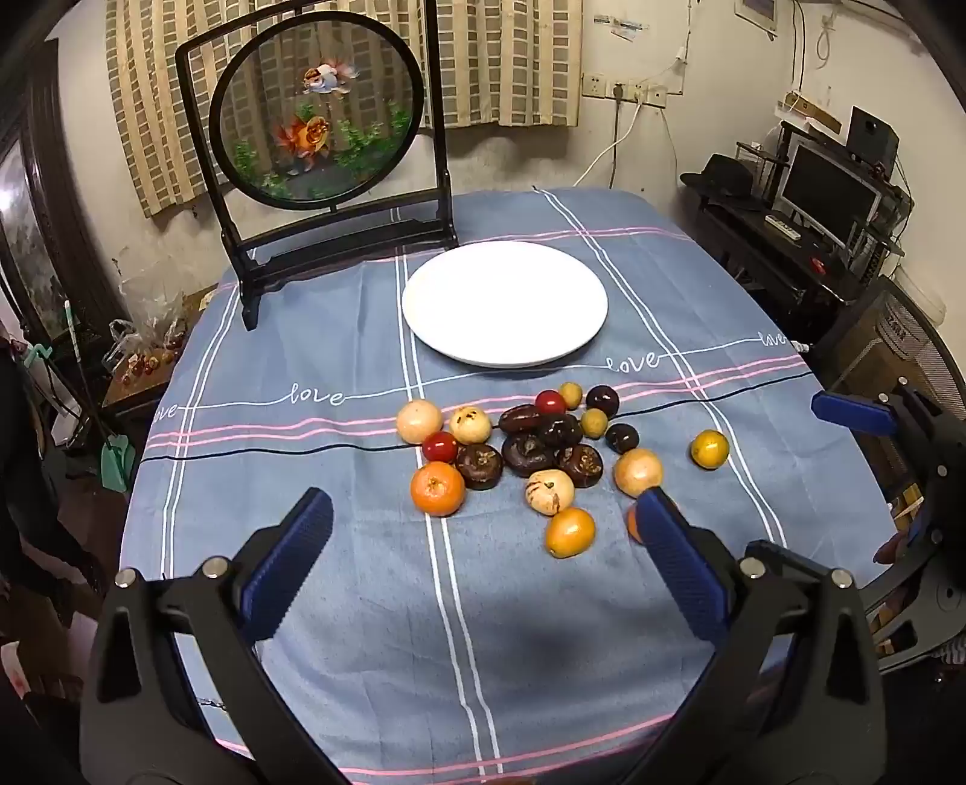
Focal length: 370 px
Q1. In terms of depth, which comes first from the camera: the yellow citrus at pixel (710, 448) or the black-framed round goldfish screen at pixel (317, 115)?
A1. the yellow citrus

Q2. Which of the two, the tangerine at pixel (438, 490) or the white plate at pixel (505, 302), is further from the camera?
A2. the white plate

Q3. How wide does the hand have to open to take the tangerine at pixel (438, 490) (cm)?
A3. roughly 4.6 cm

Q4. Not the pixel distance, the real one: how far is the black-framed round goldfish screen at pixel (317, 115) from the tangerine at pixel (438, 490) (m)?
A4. roughly 0.488 m

